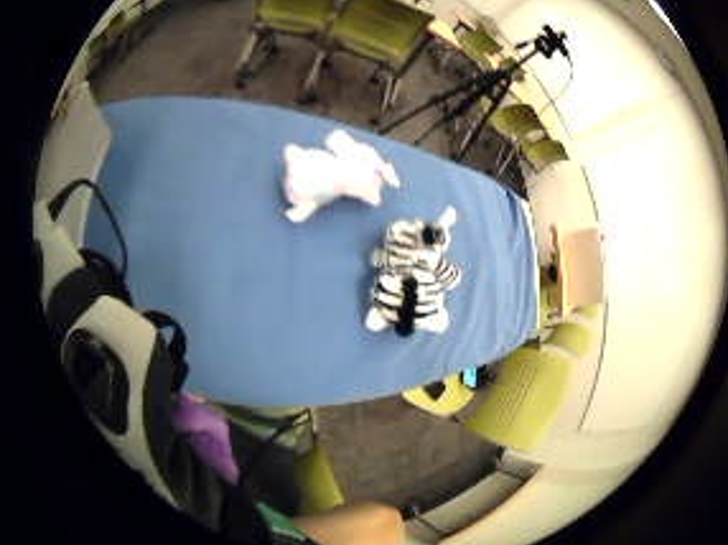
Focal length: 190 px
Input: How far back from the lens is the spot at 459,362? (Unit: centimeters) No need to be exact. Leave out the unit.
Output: 36
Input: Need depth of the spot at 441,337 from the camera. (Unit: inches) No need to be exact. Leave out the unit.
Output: 14
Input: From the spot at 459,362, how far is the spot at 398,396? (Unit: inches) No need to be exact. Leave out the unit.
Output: 39
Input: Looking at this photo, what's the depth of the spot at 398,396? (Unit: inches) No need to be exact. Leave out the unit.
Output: 45
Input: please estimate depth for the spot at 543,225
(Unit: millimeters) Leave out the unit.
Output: 1858
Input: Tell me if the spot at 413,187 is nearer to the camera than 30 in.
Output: Yes.
